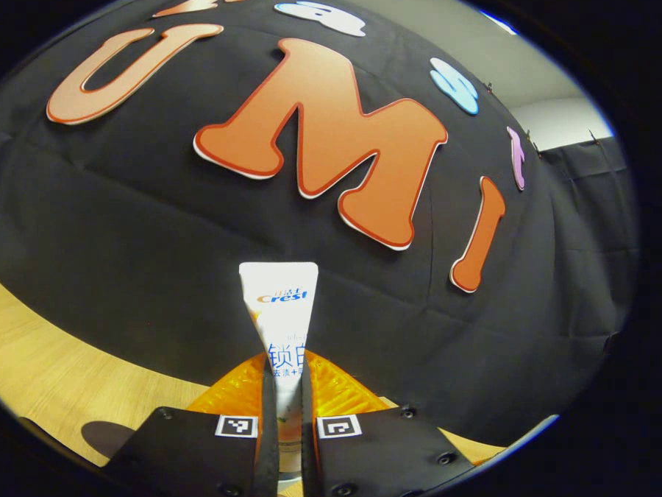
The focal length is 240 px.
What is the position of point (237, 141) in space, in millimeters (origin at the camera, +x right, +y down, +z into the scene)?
(-120, -167, 272)

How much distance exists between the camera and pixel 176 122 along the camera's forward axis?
0.232m

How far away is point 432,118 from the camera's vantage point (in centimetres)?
42.2

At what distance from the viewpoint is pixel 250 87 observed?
26.6cm

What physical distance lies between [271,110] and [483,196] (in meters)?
0.550

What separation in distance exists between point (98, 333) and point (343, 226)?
1.538 ft

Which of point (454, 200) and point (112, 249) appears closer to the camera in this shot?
point (112, 249)

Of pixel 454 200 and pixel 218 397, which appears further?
pixel 454 200

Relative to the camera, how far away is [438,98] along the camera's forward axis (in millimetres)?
435

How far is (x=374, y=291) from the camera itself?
414mm

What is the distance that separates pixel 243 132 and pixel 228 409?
0.340 metres

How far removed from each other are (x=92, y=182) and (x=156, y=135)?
127 millimetres

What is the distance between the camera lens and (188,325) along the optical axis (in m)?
0.291

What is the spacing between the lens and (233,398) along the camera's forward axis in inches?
2.95

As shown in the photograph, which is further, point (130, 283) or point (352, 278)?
point (352, 278)

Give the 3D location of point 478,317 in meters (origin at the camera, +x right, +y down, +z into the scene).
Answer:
(0.485, 0.242, 0.618)

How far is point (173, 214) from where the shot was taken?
258mm

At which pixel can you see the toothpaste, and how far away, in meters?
[285,324], 0.115 meters
